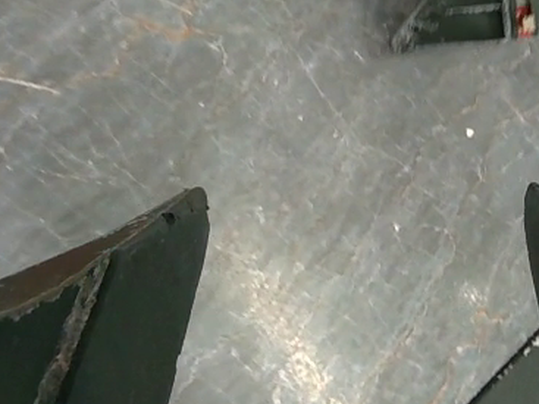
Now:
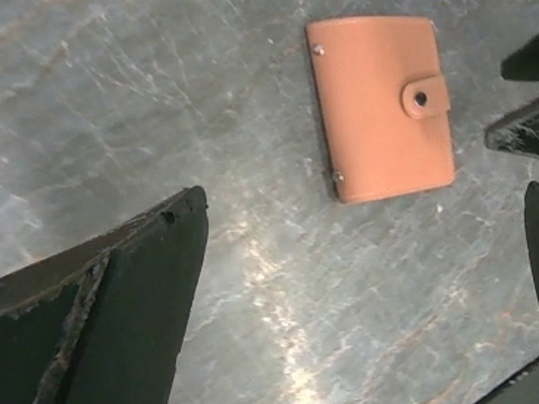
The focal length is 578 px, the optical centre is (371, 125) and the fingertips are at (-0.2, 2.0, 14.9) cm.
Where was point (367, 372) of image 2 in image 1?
[355, 397]
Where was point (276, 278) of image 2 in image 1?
[248, 326]
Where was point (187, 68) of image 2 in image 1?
[125, 147]
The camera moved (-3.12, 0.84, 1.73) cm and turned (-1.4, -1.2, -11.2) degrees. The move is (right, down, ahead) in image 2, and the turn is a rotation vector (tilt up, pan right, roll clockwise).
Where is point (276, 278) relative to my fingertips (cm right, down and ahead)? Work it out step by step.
Match in image 1: (248, 326)
Lens distortion: small
Corrected for the turn = (248, 326) rotated by (1.4, 1.2, 11.2) degrees = (227, 283)
Disparity in x = 227 - 276 = -49 px
Pixels from centre = 227 - 371 = -144 px
Depth = (focal length * move right - pixels from centre * move ahead) / disparity = (578 * (-3.12) - (-144) * 1.73) / (-49) = (-1803.36 - (-249.12)) / (-49) = -1554.24 / (-49) = 31.7 cm
Right of the camera = (x - centre x) * depth / focal length = (276 - 371) * 31.7 / 578 = -5.2 cm
Down from the camera = (y - centre y) * depth / focal length = (278 - 125) * 31.7 / 578 = 8.4 cm
From the fingertips = (right, down, depth) - fingertips = (-5.2, 8.4, 31.7) - (-0.2, 2.0, 14.9) = (-5.0, 6.4, 16.8) cm
Between the fingers? no
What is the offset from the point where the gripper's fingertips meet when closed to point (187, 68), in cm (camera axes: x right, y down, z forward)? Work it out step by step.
Match in image 1: (125, 147)
Lens distortion: small
Corrected for the turn = (125, 147) rotated by (1.4, 1.2, 11.2) degrees = (141, 86)
Disparity in x = 141 - 187 = -46 px
Pixels from centre = 141 - 371 = -230 px
Depth = (focal length * move right - pixels from centre * move ahead) / disparity = (578 * (-3.12) - (-230) * 1.73) / (-46) = (-1803.36 - (-397.9)) / (-46) = -1405.46 / (-46) = 30.6 cm
Right of the camera = (x - centre x) * depth / focal length = (187 - 371) * 30.6 / 578 = -9.7 cm
Down from the camera = (y - centre y) * depth / focal length = (68 - 125) * 30.6 / 578 = -3.0 cm
From the fingertips = (right, down, depth) - fingertips = (-9.7, -3.0, 30.6) - (-0.2, 2.0, 14.9) = (-9.5, -5.0, 15.7) cm
Between the fingers? no
